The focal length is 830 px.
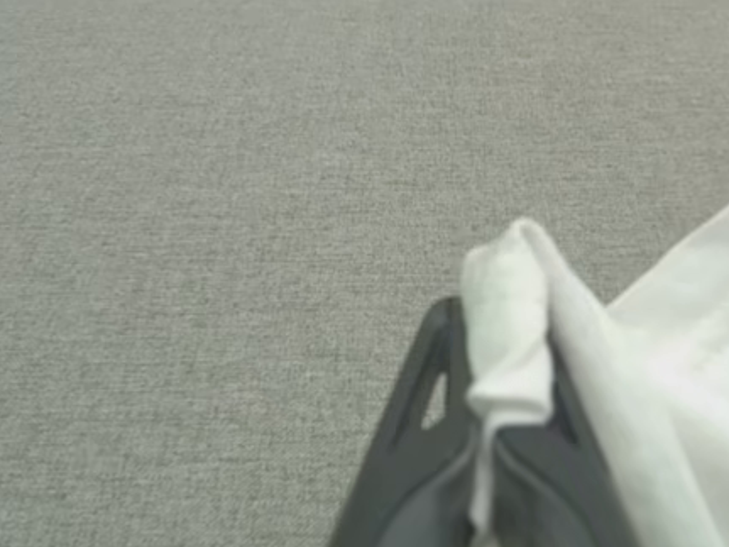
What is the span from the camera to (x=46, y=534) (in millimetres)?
186

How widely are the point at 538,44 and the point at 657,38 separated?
0.163 ft

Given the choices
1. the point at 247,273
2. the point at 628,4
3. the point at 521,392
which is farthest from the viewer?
the point at 628,4

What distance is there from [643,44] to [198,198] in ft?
0.611

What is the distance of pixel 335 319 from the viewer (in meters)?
0.220

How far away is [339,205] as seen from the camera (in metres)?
0.253

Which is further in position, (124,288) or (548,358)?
(124,288)

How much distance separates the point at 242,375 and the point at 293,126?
0.109 meters

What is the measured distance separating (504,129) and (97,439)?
0.161m

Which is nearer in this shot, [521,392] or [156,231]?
[521,392]

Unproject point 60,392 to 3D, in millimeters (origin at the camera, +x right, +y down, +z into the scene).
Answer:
(-75, 29, 212)

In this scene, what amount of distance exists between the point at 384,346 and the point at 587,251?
0.066 m

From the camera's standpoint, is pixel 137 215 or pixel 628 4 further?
pixel 628 4

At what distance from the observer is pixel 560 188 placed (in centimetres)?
25.1

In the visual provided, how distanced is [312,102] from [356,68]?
0.028m

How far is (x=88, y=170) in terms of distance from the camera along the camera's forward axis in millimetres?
278

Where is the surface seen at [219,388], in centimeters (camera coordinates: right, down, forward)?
(-3.5, 2.8, 20.8)

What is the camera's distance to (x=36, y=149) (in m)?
0.290

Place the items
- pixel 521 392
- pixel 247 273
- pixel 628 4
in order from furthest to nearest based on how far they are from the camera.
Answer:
pixel 628 4
pixel 247 273
pixel 521 392

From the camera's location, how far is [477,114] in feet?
0.935

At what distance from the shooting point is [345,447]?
0.631ft

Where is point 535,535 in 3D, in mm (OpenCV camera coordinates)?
(15, 23, 73)

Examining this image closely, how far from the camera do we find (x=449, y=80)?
11.99 inches
